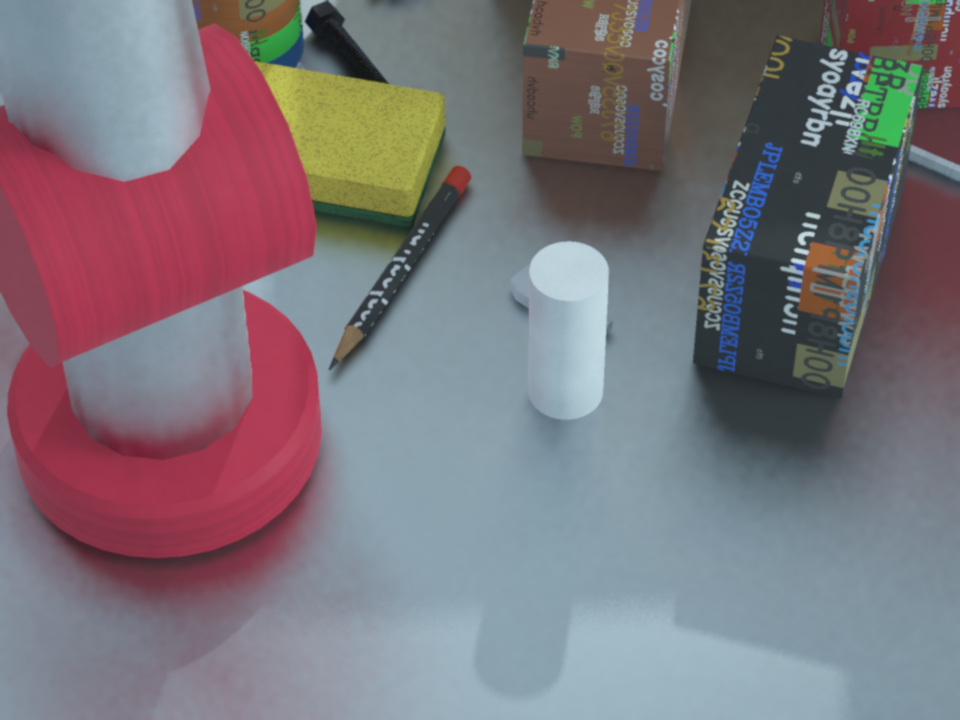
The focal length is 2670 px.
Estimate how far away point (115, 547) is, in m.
1.098
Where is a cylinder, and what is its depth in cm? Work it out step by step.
Position in the image: (567, 329)
Endpoints: (529, 330), (605, 331)
Apparent span = sqrt((605 - 529)^2 + (331 - 330)^2) = 76 px
Physical span: about 3.2 cm
Depth = focal length * physical span / apparent span = 2670 * 3.2 / 76 = 112.4 cm
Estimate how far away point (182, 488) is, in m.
1.083
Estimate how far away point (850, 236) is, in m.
1.111
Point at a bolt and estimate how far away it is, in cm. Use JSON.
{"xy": [341, 40], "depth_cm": 128.3}
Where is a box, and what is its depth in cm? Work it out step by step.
Position in the image: (806, 216)
Endpoints: (756, 377), (851, 51)
Apparent span = sqrt((851 - 756)^2 + (377 - 51)^2) = 340 px
Physical span: about 15.2 cm
Depth = focal length * physical span / apparent span = 2670 * 15.2 / 340 = 119.4 cm
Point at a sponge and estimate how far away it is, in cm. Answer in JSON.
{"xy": [361, 141], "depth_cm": 121.9}
